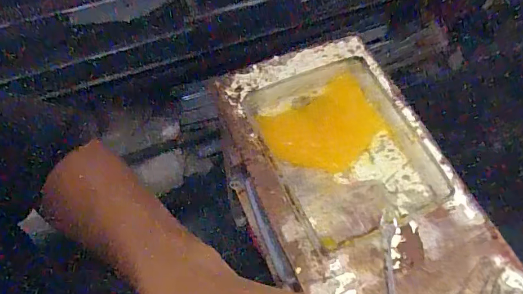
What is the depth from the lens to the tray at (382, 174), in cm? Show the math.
Edges: (280, 80), (374, 229)
True size across the view ≈ 36.6 cm
Apparent size = √((374 − 280)² + (229 − 80)²) = 176 px
Focal length ≈ 410 px
Distance = focal length × true size / apparent size = 410 × 36.6 / 176 = 85.3 cm
